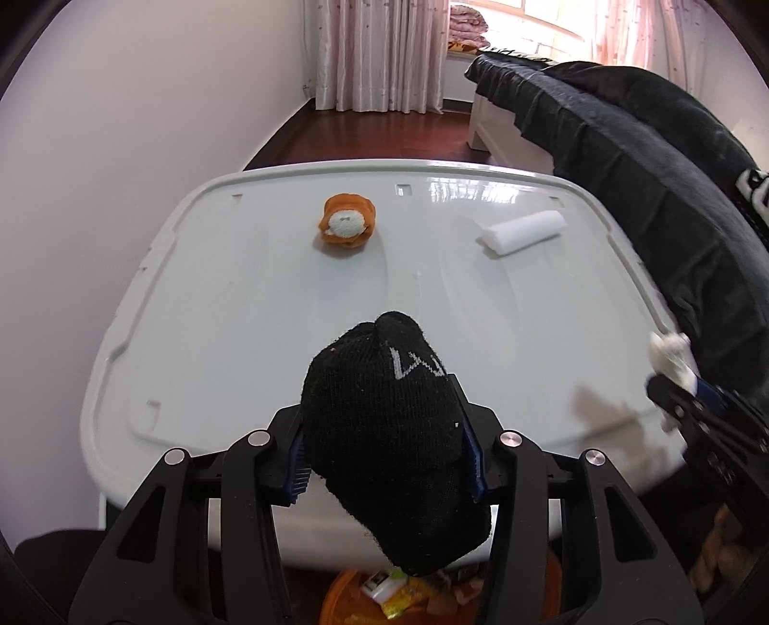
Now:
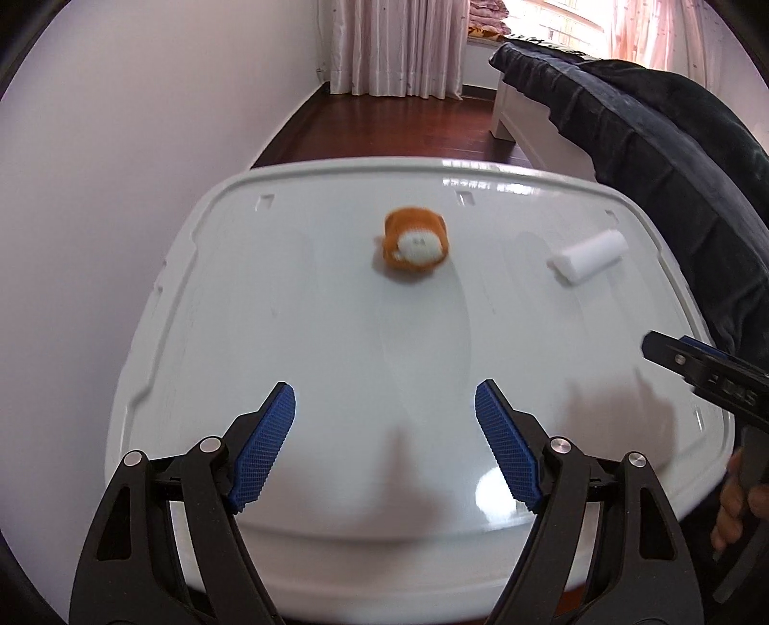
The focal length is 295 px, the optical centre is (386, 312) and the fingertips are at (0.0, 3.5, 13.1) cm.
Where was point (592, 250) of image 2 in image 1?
[522, 225]
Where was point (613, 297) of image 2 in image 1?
[547, 268]
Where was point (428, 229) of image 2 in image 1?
[355, 209]
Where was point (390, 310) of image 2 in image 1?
[322, 278]
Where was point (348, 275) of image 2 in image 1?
[293, 253]
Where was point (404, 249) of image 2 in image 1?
[334, 226]
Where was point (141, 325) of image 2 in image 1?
[126, 297]
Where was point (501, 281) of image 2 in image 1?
[426, 253]
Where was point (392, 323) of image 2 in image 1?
[322, 287]
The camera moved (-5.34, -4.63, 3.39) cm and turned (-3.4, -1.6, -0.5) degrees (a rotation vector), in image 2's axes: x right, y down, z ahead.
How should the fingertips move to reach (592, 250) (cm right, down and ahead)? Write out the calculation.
In image 1: (522, 225)
Lens distortion: too large to triangulate
Depth: about 24.6 cm
Right of the camera: about 21.3 cm
Down from the camera: about -6.4 cm
From the fingertips = (right, down, depth) - fingertips = (21.3, -6.4, 24.6) - (0.0, 3.5, 13.1) = (21.3, -9.9, 11.5) cm
Between the fingers? no
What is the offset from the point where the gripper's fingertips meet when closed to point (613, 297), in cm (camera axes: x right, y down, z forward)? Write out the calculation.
In image 1: (547, 268)
Lens distortion: too large to triangulate
Depth: about 23.6 cm
Right of the camera: about 23.3 cm
Down from the camera: about -1.5 cm
From the fingertips = (right, down, depth) - fingertips = (23.3, -1.5, 23.6) - (0.0, 3.5, 13.1) = (23.3, -5.0, 10.5) cm
Between the fingers? no
